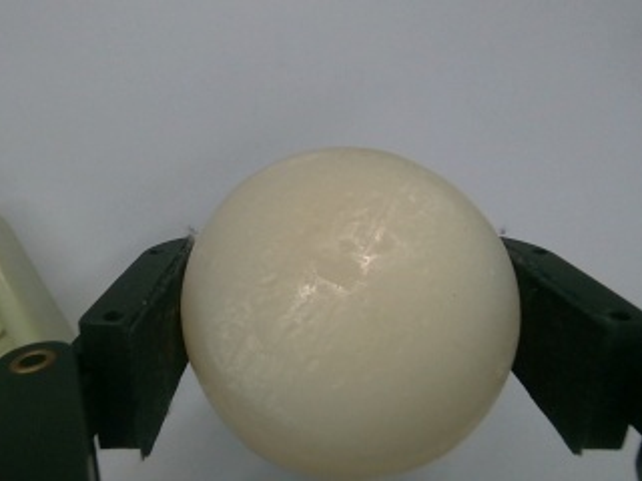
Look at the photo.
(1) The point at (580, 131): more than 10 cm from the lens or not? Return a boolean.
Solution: true
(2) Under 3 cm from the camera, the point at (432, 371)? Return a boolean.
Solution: false
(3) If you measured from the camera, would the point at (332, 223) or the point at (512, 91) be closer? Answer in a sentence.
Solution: Checking the point at (332, 223) against the point at (512, 91), the one with less depth is the point at (332, 223).
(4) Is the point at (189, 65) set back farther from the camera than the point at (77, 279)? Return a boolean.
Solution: true
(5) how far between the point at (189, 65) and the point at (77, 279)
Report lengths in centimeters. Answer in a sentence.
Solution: The point at (189, 65) and the point at (77, 279) sit about 13.3 cm from each other.
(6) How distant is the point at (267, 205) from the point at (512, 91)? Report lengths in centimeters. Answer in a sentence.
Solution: Going straight from the point at (512, 91) to the point at (267, 205) covers 20.2 cm.
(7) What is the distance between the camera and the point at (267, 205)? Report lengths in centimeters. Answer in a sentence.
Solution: Relative to the camera, the point at (267, 205) sits at a depth of 8.0 cm.
